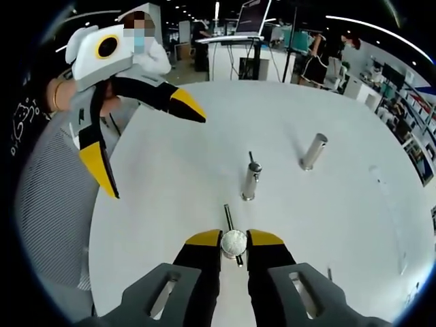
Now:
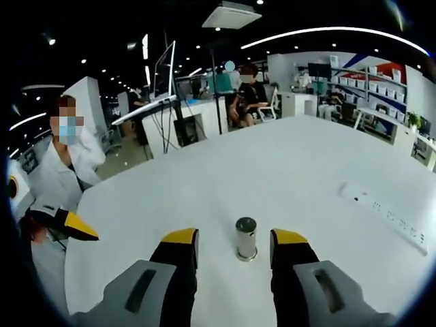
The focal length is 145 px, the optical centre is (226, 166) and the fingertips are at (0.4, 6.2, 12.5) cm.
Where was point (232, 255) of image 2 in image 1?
[296, 163]
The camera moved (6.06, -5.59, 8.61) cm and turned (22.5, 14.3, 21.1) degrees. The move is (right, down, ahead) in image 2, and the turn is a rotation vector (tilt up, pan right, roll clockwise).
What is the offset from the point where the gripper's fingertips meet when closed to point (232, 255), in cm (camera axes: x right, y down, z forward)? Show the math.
Match in image 1: (296, 163)
Lens distortion: too large to triangulate
Depth by eye: about 15.5 cm
Right of the camera: about 0.7 cm
Down from the camera: about 11.1 cm
Offset = (right, down, depth) - fingertips = (0.7, 11.1, 15.5) - (0.4, 6.2, 12.5) = (0.3, 4.9, 3.0) cm
Between the fingers? no
